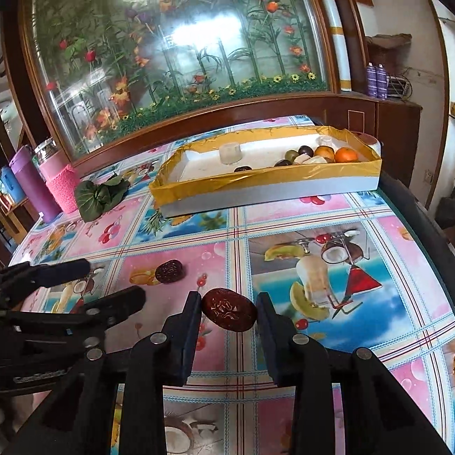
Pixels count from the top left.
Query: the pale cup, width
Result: 3.9 centimeters
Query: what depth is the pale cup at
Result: 34.6 centimeters
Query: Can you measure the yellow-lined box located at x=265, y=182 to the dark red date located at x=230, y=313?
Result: 16.2 centimeters
